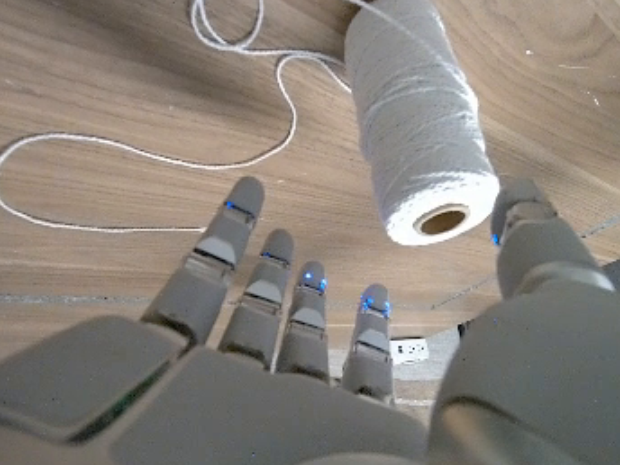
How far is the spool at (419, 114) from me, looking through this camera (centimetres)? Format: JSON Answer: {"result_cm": 16.4}
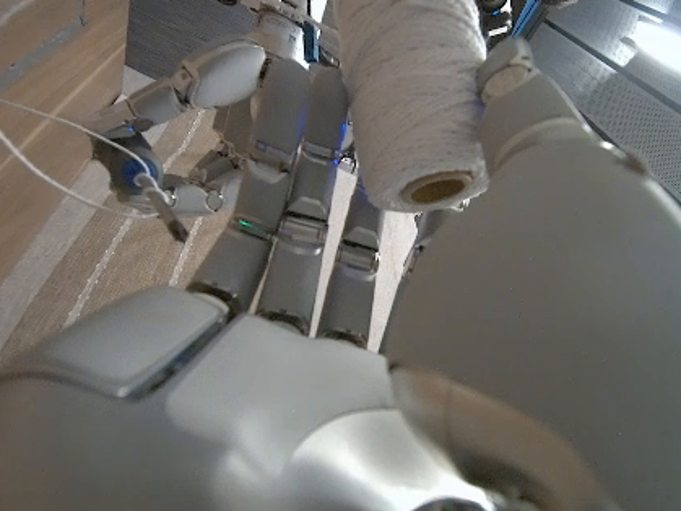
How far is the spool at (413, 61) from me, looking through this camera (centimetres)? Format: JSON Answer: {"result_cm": 10.9}
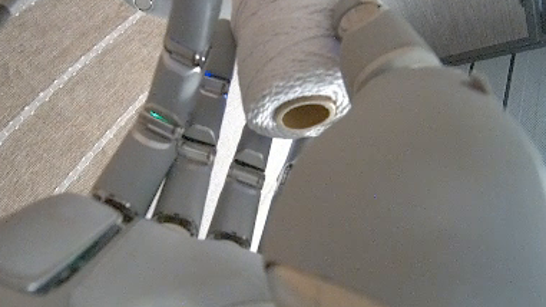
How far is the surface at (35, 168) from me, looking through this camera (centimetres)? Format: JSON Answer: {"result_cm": 45.9}
